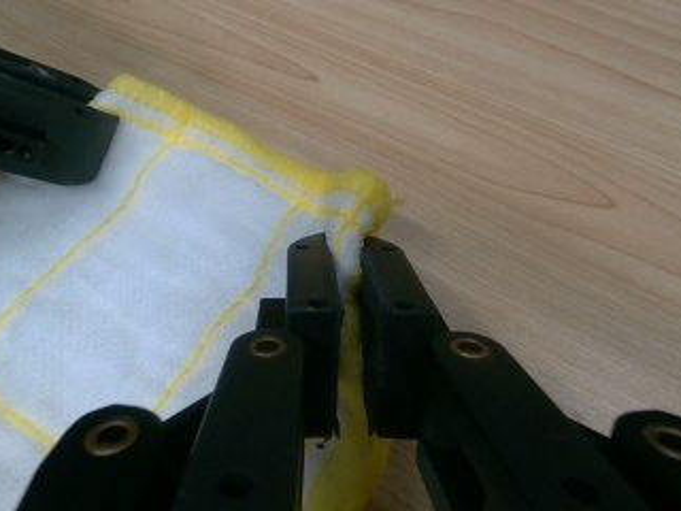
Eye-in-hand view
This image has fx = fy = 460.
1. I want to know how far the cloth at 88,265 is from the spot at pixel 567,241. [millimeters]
about 122 mm
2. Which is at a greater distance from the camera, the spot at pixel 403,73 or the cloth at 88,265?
the spot at pixel 403,73
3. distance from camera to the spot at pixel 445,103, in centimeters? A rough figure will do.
about 15 cm
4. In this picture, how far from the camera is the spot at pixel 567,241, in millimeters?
about 131 mm
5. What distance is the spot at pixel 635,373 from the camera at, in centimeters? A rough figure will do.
about 11 cm
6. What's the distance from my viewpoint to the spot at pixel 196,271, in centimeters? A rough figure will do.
about 10 cm
